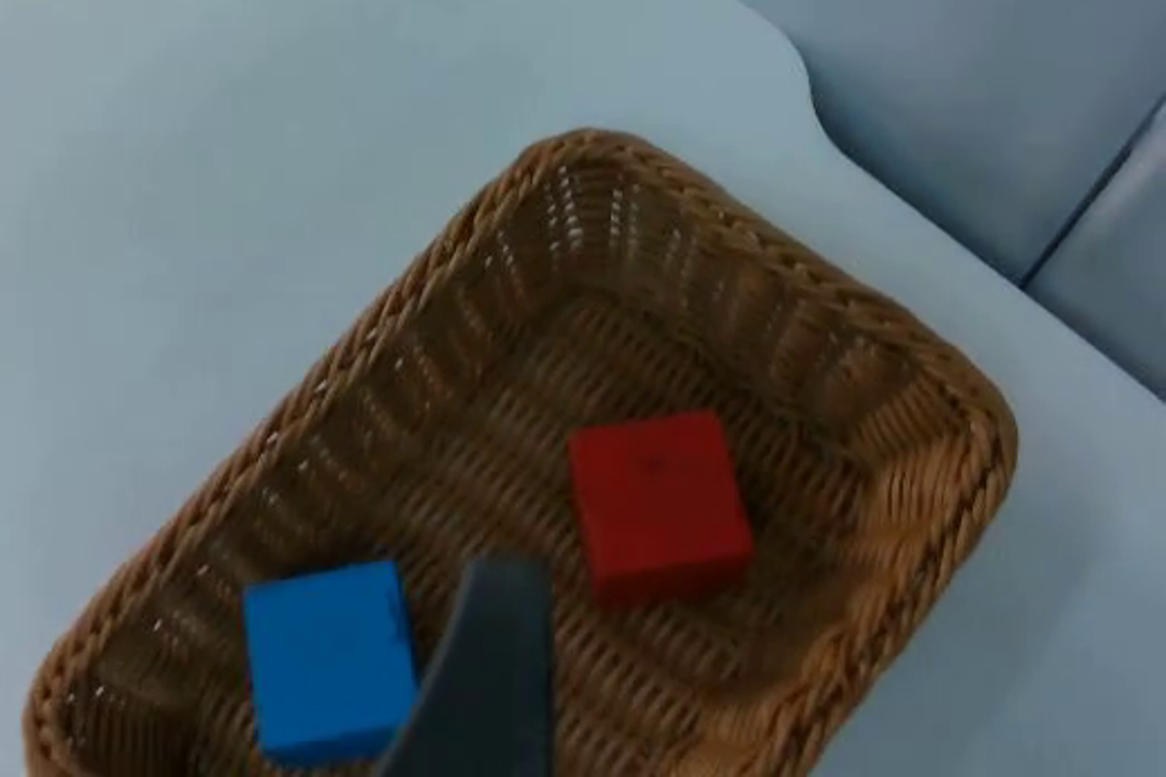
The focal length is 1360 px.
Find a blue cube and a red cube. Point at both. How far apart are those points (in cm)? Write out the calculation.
Blue cube: pixel (329, 663), depth ≈ 41.8 cm
Red cube: pixel (661, 504), depth ≈ 43.3 cm
Gap across the image ≈ 11.3 cm
Depth gap = 43.3 - 41.8 = 1.5 cm
Straight-line distance = sqrt(gap across the image^2 + depth gap^2) = sqrt(11.3^2 + 1.5^2) = 11.4 cm
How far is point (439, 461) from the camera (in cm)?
49.6
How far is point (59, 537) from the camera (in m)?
0.503
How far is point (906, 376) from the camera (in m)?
0.453
